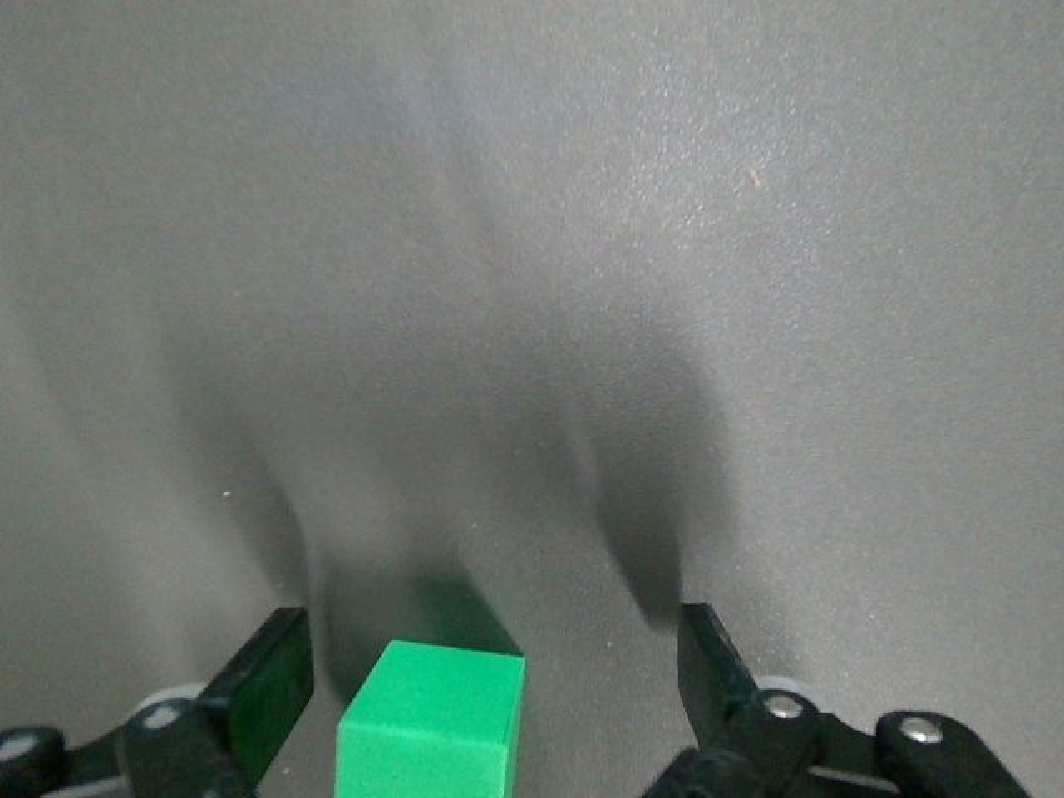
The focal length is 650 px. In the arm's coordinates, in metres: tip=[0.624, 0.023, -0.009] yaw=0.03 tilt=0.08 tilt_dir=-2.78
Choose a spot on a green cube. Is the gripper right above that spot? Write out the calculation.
Green cube: pixel (433, 724)
Going straight down, the gripper lands at: (496, 649)
Error right in the image ≈ -0.008 m
Error up in the image ≈ 0.003 m
Image right, in the arm's axes = (cos(yaw), sin(yaw)) = (cos(0.03), sin(0.03)) = (1.000, 0.030)
Image up, in the arm's axes = (-sin(yaw), cos(yaw)) = (-0.030, 1.000)
Move = error right × image right + error up × image up = -0.008 × (1.000, 0.030) + 0.003 × (-0.030, 1.000) = (-0.008, 0.003) m
Target = tip + move = (0.624, 0.023) + (-0.008, 0.003) = (0.616, 0.026) m
Distance to move = √((-0.008)² + 0.003²) = 0.009 m
Lined up (within 0.02 m)? 0.009 < 0.02, so yes
